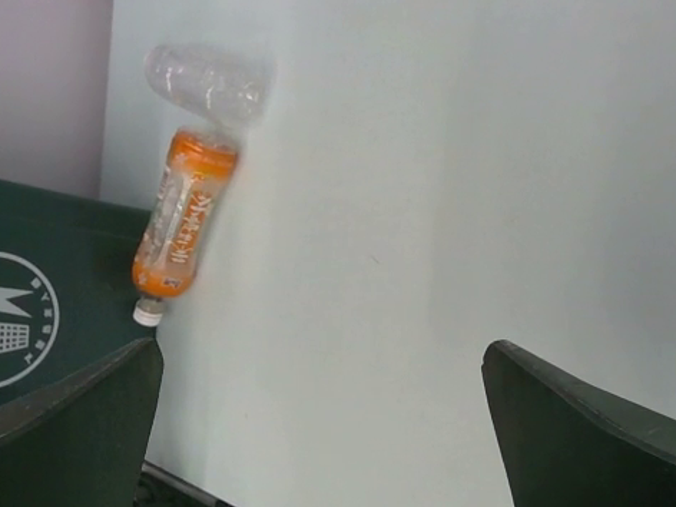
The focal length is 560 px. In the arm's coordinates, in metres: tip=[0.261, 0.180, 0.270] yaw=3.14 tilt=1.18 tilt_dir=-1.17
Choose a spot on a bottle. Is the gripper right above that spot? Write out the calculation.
Bottle: at (202, 155)
Going straight down, the gripper lands at: (622, 353)
Offset right in the picture ~ -0.344 m
Offset up in the picture ~ 0.195 m
Picture right, in the arm's axes = (cos(yaw), sin(yaw)) = (cos(3.14), sin(3.14)) = (-1.000, 0.002)
Picture up, in the arm's axes = (-sin(yaw), cos(yaw)) = (-0.002, -1.000)
Move = offset right * picture right + offset up * picture up = -0.344 * (-1.000, 0.002) + 0.195 * (-0.002, -1.000) = (0.344, -0.196) m
Target = tip + move = (0.261, 0.180) + (0.344, -0.196) = (0.605, -0.016) m
Length of the move = sqrt(0.344**2 + (-0.196)**2) = 0.396 m
Lined up (within 0.02 m)? 0.396 >= 0.02, so no
